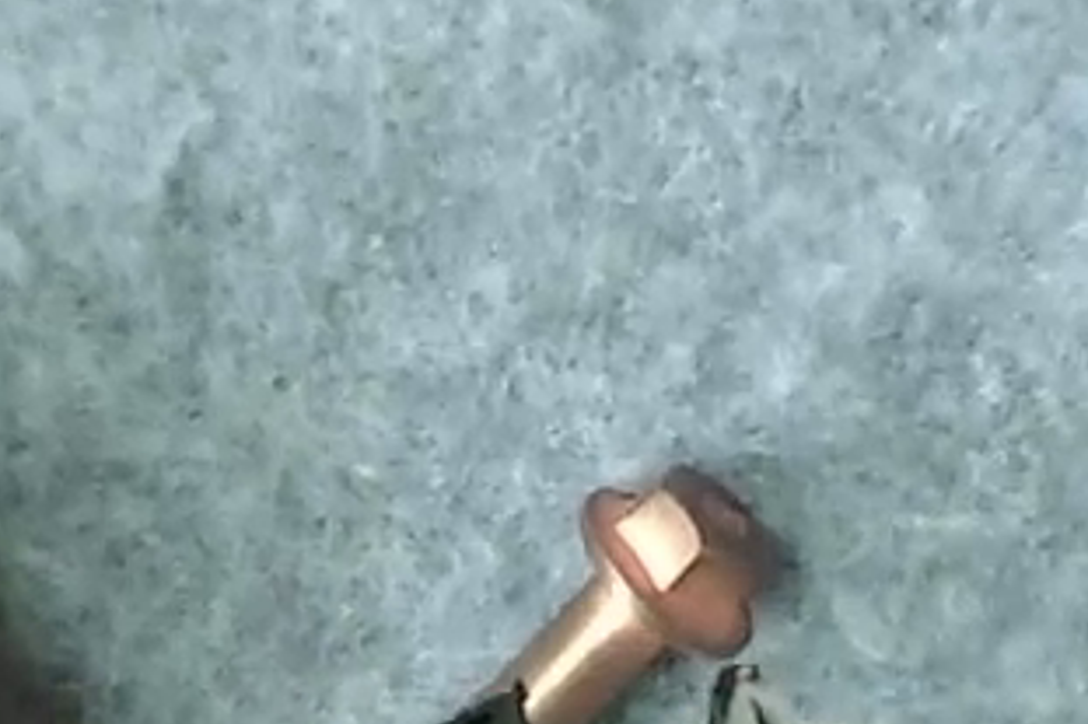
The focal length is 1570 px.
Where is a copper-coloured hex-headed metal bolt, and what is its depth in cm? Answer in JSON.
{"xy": [680, 550], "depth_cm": 14.3}
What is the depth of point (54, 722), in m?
0.170
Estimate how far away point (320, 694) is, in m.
0.167
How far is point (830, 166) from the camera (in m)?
0.145
